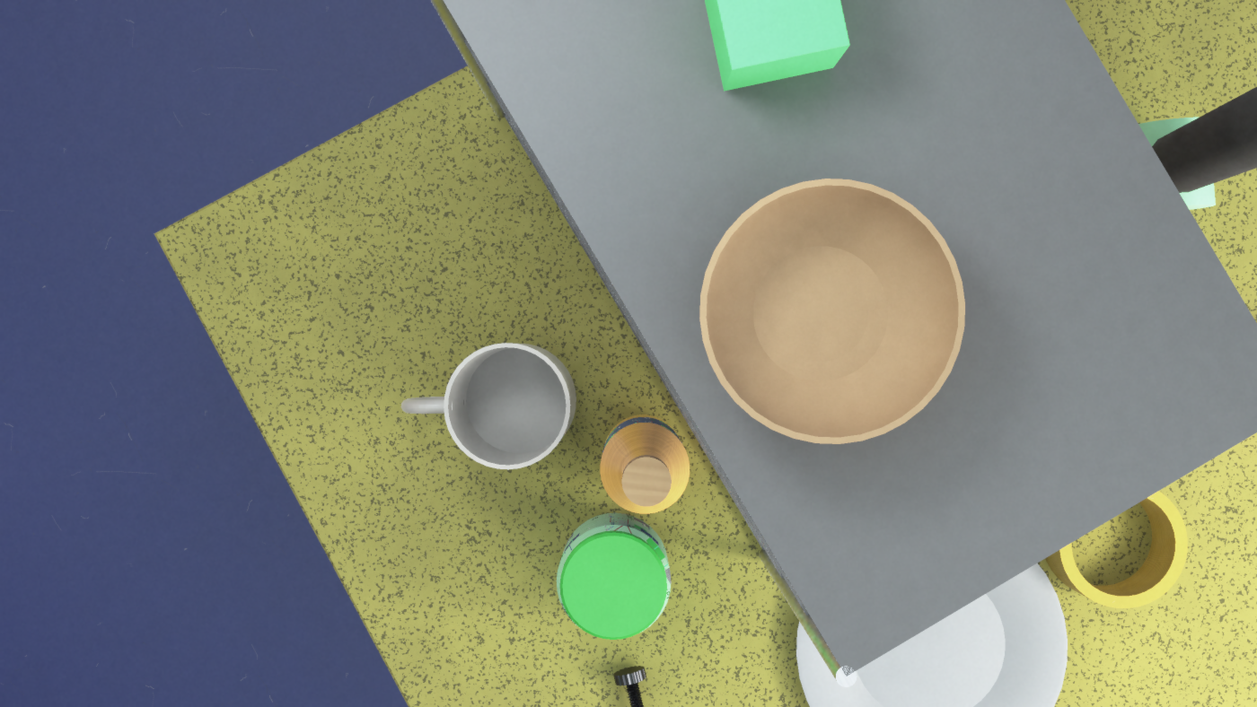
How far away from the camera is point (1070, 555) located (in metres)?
1.063

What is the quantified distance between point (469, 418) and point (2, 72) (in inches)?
40.56

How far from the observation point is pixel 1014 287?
69.9cm

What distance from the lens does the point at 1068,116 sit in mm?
699

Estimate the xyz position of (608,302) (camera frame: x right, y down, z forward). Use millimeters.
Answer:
(-15, -39, 1110)

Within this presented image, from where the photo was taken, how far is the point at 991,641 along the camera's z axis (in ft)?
3.634

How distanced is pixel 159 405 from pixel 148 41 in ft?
1.476

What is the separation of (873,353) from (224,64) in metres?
1.312

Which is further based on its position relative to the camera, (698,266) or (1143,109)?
(1143,109)

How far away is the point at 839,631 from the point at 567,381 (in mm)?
376

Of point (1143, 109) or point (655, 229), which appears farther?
point (1143, 109)

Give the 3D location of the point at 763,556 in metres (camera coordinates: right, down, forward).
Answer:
(0.100, 0.151, 1.082)

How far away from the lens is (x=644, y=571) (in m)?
1.011

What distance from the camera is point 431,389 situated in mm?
1111

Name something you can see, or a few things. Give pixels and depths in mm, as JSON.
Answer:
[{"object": "bottle", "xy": [644, 465], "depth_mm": 880}, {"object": "jar", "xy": [613, 576], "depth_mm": 1011}]

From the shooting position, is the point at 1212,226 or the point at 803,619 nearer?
the point at 803,619

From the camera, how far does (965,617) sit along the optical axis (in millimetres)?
1107

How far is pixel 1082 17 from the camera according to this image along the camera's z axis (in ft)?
3.640
